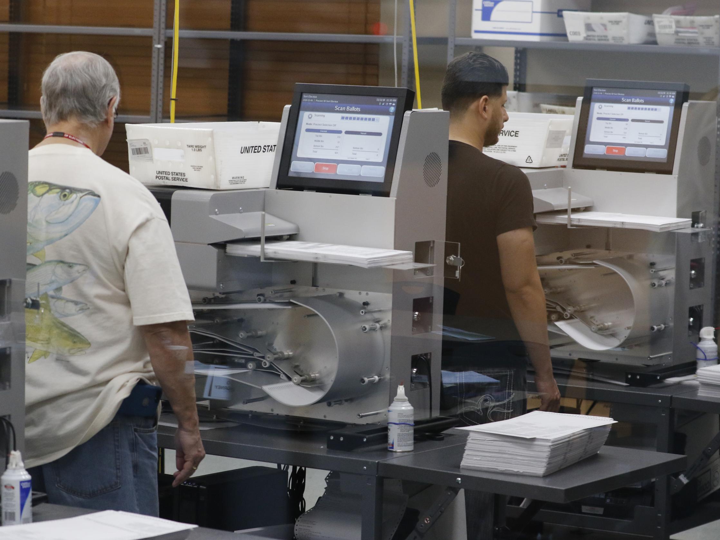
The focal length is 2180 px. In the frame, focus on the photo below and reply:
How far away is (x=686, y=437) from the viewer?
6.30 metres

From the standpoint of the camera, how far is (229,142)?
520 cm

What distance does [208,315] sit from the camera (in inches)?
204

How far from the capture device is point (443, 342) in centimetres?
528

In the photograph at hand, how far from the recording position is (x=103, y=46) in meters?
9.77

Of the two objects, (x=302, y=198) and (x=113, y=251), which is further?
(x=302, y=198)

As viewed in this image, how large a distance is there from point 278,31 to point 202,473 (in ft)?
13.4

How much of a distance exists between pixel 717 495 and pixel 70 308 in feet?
10.9

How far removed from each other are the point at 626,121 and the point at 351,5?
8.40 feet

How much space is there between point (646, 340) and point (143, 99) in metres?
3.75

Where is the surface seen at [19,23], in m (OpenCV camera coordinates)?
(-1.57, -1.14, 10.04)

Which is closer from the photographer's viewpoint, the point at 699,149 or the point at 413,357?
the point at 413,357

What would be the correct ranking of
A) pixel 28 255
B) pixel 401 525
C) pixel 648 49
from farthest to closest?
1. pixel 648 49
2. pixel 401 525
3. pixel 28 255

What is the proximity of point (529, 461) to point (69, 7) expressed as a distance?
6047 mm

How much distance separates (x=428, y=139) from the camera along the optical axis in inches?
200

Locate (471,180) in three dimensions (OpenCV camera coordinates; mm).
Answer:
(285, -228, 5574)

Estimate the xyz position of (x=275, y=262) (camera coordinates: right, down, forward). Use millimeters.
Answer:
(-199, -18, 5149)

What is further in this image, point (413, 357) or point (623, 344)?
point (623, 344)

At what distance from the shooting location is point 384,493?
15.8 ft

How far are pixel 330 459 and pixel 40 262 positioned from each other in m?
1.09

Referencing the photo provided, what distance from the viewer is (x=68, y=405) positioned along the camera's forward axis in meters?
3.99

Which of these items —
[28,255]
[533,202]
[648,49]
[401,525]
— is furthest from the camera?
[648,49]

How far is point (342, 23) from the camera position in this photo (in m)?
8.98
